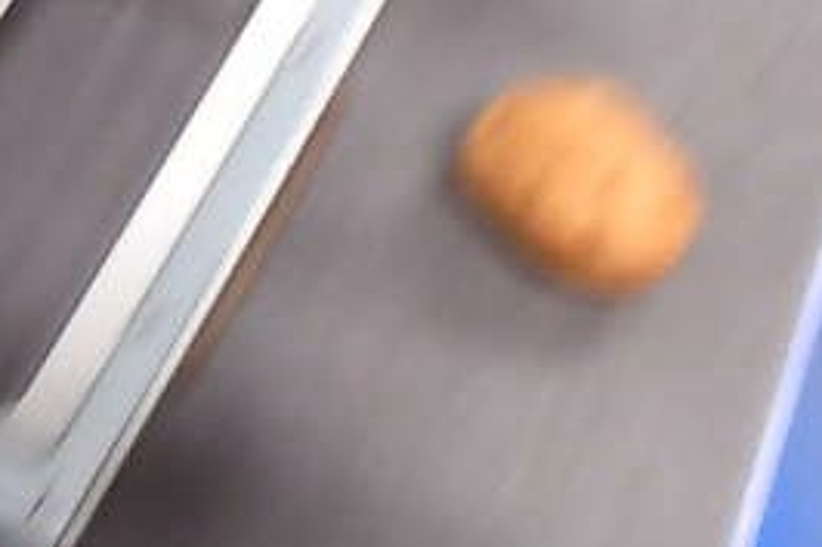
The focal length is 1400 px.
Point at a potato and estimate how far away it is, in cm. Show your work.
Location: (582, 186)
Opposite edges: (498, 97), (668, 268)
Size in the image = sqrt((668 - 498)**2 + (268 - 97)**2) = 241 px
True size ~ 9.1 cm
Distance = focal length * true size / size in the image = 1400 * 9.1 / 241 = 52.9 cm
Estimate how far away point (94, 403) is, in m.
0.46
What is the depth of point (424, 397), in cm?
50.9
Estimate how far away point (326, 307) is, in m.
0.52
